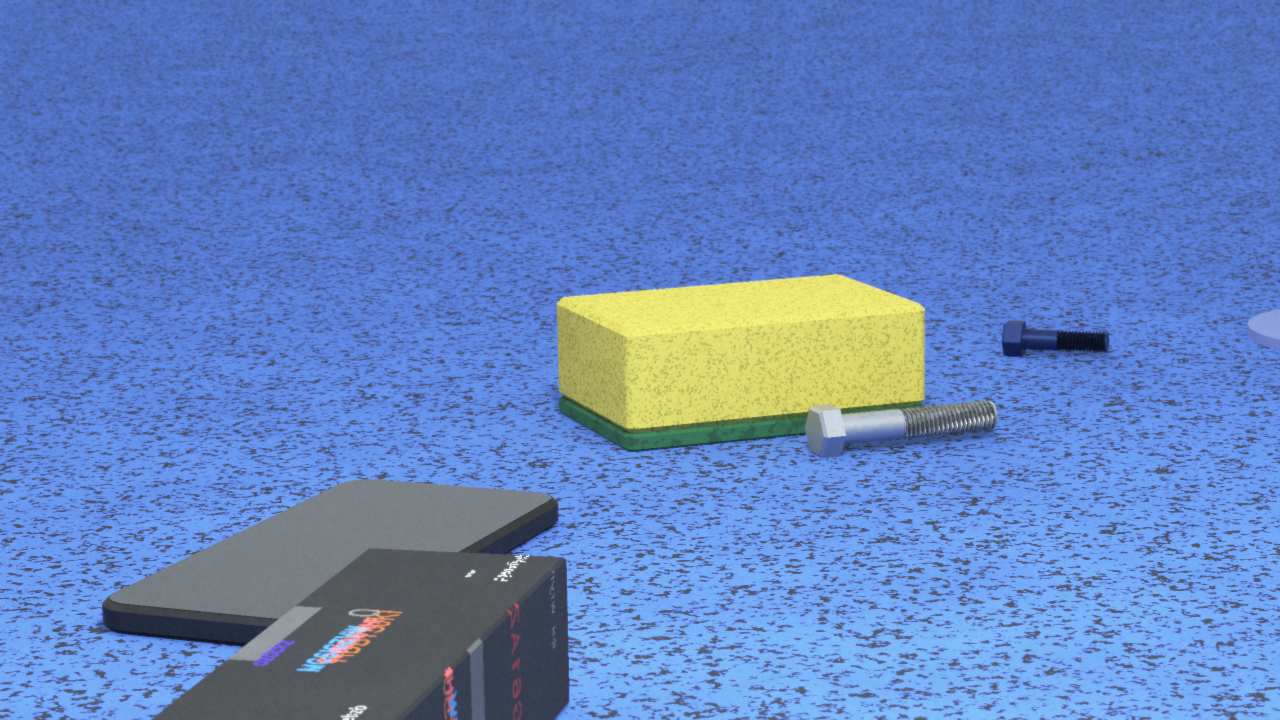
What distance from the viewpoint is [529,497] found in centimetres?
92.6

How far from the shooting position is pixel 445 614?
0.70 metres

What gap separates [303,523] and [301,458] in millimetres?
121

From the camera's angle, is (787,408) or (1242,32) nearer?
(787,408)

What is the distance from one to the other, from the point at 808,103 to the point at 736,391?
0.98 metres

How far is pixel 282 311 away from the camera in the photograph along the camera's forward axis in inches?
50.61

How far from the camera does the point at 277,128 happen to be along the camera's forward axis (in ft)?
6.25

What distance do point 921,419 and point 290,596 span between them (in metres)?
0.27

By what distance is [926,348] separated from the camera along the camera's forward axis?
1.18m

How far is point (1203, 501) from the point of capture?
3.089ft

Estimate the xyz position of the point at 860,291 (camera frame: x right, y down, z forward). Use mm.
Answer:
(76, -24, 1075)

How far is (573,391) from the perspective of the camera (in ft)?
3.49

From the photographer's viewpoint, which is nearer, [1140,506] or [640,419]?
[1140,506]

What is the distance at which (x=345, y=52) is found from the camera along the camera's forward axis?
236.9 cm

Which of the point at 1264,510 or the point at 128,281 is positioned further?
the point at 128,281

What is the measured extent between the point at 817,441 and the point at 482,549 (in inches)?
6.61

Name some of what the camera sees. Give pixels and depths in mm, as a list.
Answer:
- sponge (735, 359): 1026 mm
- phone (313, 550): 870 mm

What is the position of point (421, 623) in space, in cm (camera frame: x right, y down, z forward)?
(-4.8, 5.8, 69.2)
